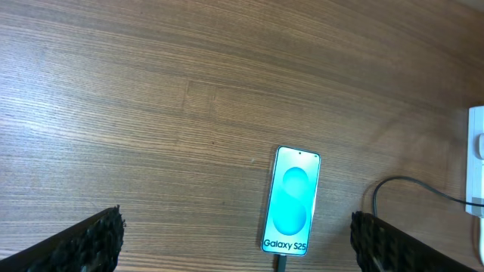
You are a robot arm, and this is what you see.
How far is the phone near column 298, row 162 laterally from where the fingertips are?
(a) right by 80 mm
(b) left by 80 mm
a

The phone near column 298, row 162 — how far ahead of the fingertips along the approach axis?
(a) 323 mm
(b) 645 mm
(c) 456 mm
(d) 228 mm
d

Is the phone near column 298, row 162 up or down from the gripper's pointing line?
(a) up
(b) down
b

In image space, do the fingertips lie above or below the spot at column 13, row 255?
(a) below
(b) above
b

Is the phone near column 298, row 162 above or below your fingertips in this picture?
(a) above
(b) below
a

